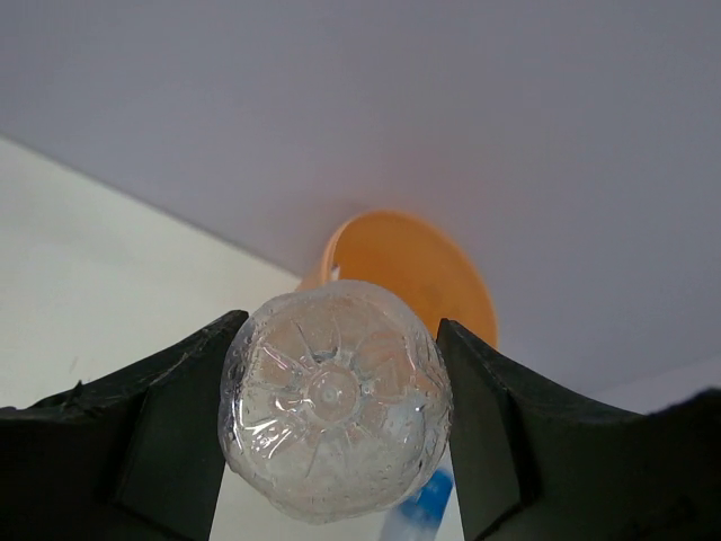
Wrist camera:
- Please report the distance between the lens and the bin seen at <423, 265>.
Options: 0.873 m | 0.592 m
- 0.592 m
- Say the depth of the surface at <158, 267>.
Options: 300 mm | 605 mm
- 605 mm
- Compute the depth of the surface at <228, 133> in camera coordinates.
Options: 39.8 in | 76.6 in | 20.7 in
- 20.7 in
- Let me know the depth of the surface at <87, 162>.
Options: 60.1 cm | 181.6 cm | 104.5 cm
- 60.1 cm
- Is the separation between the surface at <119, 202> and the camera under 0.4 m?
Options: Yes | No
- No
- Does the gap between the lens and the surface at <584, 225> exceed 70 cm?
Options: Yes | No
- No
